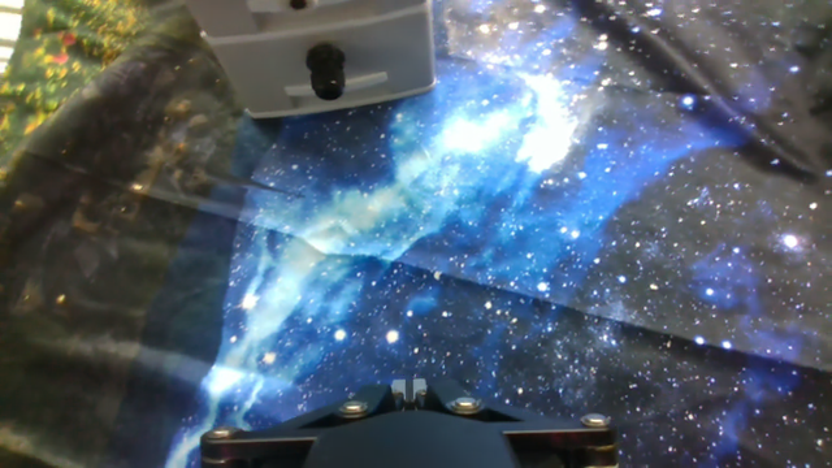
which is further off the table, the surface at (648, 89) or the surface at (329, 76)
The surface at (329, 76) is higher.
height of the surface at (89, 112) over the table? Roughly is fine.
It's 0.02m up.
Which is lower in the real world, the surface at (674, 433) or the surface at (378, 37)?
It's the surface at (674, 433).
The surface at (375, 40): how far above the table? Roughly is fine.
It's 0.08m up.
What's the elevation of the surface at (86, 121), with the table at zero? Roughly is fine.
Its height is 0.02m.
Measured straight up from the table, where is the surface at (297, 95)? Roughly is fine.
Its height is 0.02m.
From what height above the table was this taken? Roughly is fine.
It's 0.42m up.
